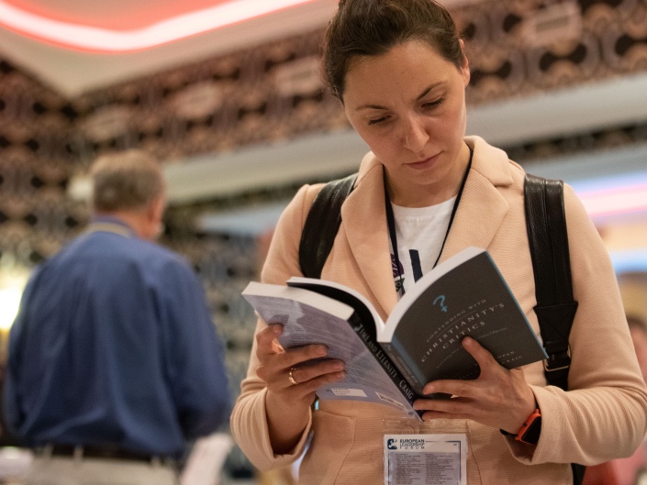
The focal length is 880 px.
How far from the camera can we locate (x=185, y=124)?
6776 millimetres

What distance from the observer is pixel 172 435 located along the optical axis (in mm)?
2660

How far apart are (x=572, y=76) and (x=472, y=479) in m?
4.11

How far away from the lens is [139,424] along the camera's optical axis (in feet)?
8.53

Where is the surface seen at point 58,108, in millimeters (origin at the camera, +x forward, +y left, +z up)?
(7557, 2269, 1146)

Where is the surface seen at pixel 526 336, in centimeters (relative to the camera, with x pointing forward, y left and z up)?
(111, -26, -12)

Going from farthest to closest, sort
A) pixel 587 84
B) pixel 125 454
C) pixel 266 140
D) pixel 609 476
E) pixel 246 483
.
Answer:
1. pixel 246 483
2. pixel 266 140
3. pixel 587 84
4. pixel 125 454
5. pixel 609 476

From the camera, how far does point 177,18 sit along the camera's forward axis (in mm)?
6397

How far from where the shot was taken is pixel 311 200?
1525 mm

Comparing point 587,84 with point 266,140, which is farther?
point 266,140

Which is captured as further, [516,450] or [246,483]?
[246,483]

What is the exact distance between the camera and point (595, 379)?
1276mm

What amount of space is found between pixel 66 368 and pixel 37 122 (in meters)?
5.25

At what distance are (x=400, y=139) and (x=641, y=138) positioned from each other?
468 centimetres

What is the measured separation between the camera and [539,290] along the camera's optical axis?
4.26 ft

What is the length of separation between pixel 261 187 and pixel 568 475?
6.26 metres

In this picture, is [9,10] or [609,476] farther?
[9,10]

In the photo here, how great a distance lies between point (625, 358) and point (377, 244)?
41cm

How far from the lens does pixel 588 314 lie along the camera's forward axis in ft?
4.19

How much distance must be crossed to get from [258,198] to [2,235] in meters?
2.09

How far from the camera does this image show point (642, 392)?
128 centimetres

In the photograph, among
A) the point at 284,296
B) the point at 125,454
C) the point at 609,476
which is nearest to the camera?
the point at 284,296

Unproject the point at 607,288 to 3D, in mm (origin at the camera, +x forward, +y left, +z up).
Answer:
(1285, -417, -67)
